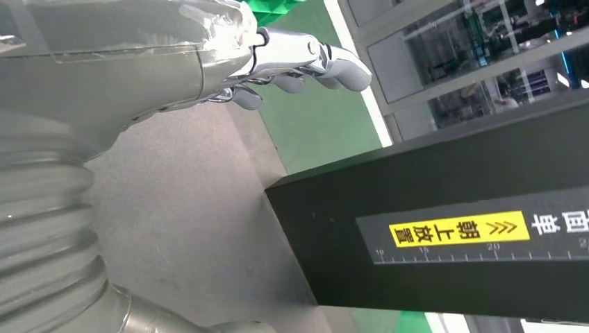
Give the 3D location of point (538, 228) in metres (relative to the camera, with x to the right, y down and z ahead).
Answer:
(0.146, 0.036, 0.178)

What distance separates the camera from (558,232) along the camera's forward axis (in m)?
0.173

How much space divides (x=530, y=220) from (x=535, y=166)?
0.116ft

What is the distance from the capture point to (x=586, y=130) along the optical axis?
0.150 meters

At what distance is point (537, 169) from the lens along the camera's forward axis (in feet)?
0.550

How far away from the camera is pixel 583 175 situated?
0.517 feet

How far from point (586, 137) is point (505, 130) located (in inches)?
1.34

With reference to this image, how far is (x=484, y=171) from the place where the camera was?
18.3 cm

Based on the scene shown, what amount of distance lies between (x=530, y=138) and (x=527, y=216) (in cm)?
4.9

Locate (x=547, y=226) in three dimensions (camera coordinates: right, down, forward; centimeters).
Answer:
(14.9, 3.4, 17.4)

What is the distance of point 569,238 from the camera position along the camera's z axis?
17.1 centimetres

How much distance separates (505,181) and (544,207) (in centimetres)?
2.4

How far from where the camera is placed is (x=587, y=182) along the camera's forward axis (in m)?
0.157

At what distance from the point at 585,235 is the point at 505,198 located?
42 millimetres

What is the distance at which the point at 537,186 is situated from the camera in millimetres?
170

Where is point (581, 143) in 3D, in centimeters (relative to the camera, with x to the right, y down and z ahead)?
(14.8, -1.3, 15.3)

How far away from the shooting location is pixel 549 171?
0.164m
